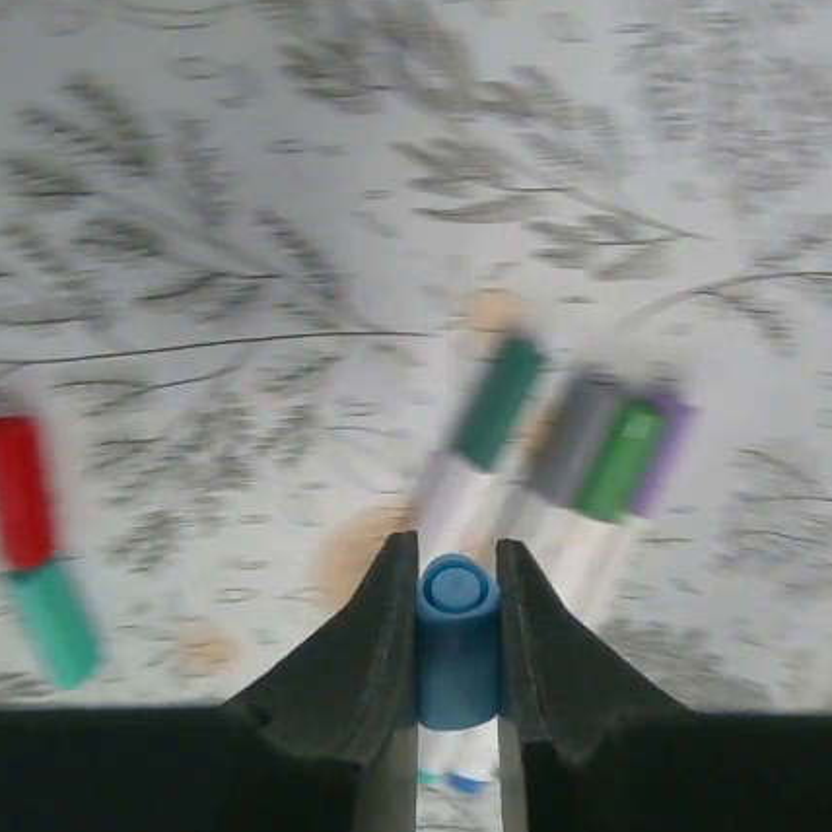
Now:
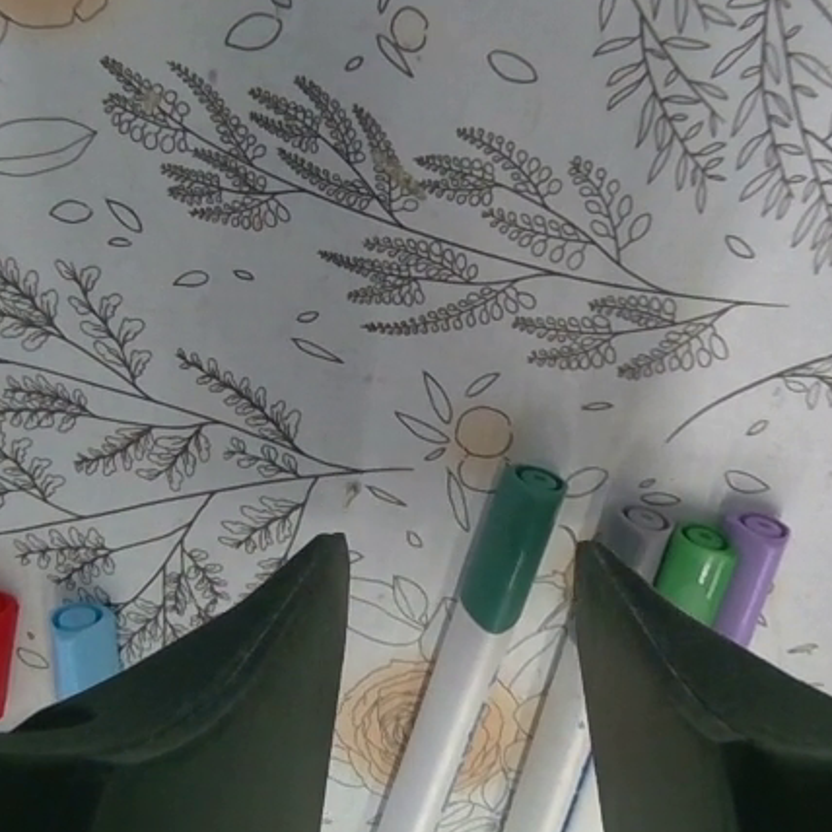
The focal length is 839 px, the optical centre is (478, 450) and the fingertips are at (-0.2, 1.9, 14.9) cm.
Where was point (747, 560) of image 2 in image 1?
[665, 427]
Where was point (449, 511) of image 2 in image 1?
[451, 375]
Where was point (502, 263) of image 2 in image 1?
[529, 176]
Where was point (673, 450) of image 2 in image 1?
[621, 341]
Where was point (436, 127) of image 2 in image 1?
[501, 61]
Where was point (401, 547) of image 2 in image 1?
[406, 404]
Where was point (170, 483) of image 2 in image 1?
[220, 327]
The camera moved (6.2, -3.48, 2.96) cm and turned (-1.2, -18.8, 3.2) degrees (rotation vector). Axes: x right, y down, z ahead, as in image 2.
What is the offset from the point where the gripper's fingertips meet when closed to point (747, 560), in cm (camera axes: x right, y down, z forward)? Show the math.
Same point in image 1: (665, 427)
Lens distortion: small
Without the rotation = (665, 427) rotated by (1.2, 18.8, -3.2) degrees = (987, 384)
Parallax in x = 987 - 747 = 240 px
Pixels from centre = 987 - 478 = 509 px
Depth = (focal length * move right - pixels from centre * move ahead) / parallax = (839 * 6.2 - 509 * 2.96) / 240 = (5201.8 - 1506.64) / 240 = 3695.16 / 240 = 15.4 cm
Right of the camera = (x - centre x) * depth / focal length = (747 - 478) * 15.4 / 839 = 4.9 cm
Down from the camera = (y - centre y) * depth / focal length = (560 - 450) * 15.4 / 839 = 2.0 cm
Offset = (right, down, depth) - fingertips = (4.9, 2.0, 15.4) - (-0.2, 1.9, 14.9) = (5.1, 0.1, 0.5) cm
Would the fingertips close on that exact spot? no
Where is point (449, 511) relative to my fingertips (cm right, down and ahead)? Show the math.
Same point in image 1: (451, 375)
Lens distortion: small
Without the rotation = (451, 375) rotated by (1.2, 18.8, -3.2) degrees = (729, 347)
Parallax in x = 729 - 449 = 280 px
Pixels from centre = 729 - 478 = 251 px
Depth = (focal length * move right - pixels from centre * move ahead) / parallax = (839 * 6.2 - 251 * 2.96) / 280 = (5201.8 - 742.96) / 280 = 4458.84 / 280 = 15.9 cm
Right of the camera = (x - centre x) * depth / focal length = (449 - 478) * 15.9 / 839 = -0.5 cm
Down from the camera = (y - centre y) * depth / focal length = (511 - 450) * 15.9 / 839 = 1.2 cm
Offset = (right, down, depth) - fingertips = (-0.5, 1.2, 15.9) - (-0.2, 1.9, 14.9) = (-0.3, -0.7, 1.0) cm
Would the fingertips close on that exact spot? maybe
